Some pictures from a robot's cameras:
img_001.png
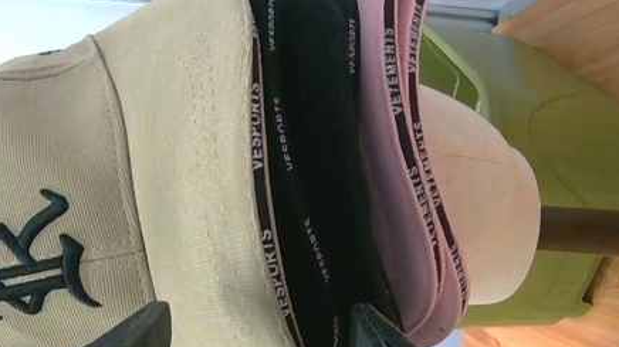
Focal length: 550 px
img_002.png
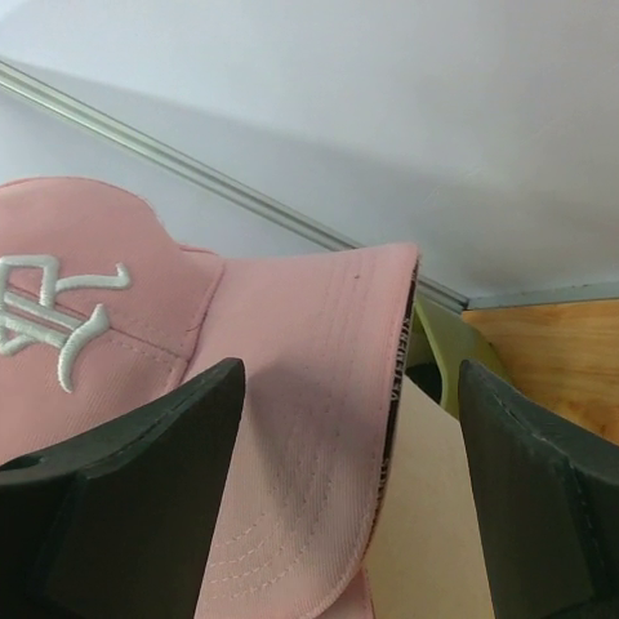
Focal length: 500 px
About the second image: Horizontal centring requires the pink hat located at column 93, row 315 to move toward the right.
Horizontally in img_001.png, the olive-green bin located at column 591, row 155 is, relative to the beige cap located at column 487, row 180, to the right.
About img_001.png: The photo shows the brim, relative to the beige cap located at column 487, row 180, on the left.
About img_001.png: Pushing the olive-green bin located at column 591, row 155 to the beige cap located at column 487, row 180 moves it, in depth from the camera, closer
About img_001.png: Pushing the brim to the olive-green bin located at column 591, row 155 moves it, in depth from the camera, farther
